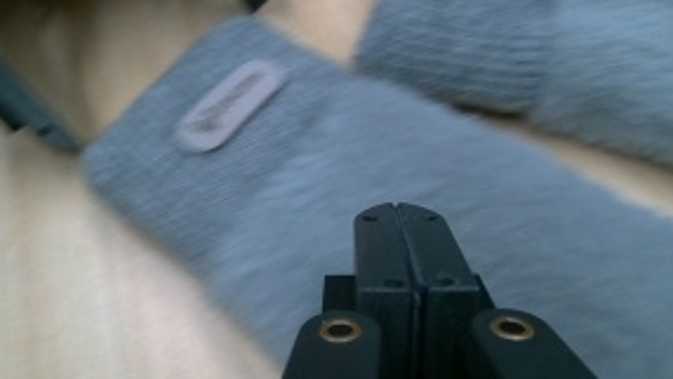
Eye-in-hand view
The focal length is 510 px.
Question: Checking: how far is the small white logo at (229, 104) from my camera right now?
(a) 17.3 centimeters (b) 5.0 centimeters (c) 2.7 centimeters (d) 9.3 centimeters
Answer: a

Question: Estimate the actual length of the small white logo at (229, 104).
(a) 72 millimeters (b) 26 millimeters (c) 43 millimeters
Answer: c

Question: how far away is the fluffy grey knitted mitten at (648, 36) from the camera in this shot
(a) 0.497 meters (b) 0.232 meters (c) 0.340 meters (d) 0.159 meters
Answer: d

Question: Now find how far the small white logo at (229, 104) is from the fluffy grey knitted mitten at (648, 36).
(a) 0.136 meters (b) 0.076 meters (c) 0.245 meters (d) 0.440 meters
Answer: a

